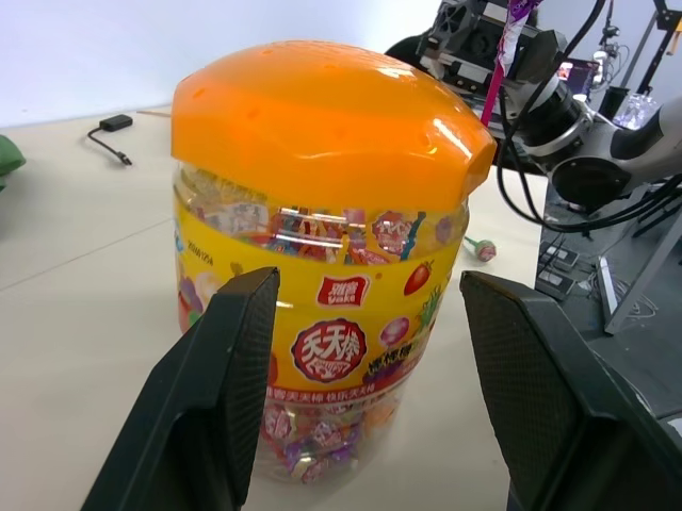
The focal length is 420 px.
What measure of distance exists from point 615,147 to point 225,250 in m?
0.385

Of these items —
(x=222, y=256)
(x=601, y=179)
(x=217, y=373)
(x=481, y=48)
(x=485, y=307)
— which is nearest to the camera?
(x=217, y=373)

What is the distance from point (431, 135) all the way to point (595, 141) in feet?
1.103

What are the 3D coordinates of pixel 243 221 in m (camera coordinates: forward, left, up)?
(0.131, 0.030, 0.011)

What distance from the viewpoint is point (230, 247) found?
13.4cm

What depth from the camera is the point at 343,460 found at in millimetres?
209

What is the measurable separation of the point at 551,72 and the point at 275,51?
0.770 ft

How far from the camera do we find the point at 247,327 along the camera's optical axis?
73 millimetres

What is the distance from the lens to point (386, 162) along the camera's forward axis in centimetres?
11.7

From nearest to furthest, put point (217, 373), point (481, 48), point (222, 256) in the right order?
point (217, 373) < point (222, 256) < point (481, 48)

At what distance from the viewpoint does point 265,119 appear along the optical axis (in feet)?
0.391

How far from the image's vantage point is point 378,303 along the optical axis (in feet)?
0.466

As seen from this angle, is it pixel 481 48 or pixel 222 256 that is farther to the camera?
pixel 481 48

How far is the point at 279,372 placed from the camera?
0.495ft

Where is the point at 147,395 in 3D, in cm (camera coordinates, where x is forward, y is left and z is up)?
(6.3, 2.9, -2.1)

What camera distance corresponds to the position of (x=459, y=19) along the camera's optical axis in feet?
0.872

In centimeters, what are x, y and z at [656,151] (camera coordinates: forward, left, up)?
(35.3, -26.9, 9.0)

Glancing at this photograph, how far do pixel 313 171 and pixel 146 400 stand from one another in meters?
0.072

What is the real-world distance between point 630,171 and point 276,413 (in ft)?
1.228

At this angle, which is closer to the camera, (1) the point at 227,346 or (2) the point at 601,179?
(1) the point at 227,346

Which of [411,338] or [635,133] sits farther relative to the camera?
[635,133]

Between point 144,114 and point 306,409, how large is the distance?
71.4 cm

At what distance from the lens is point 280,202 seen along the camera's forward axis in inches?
4.83
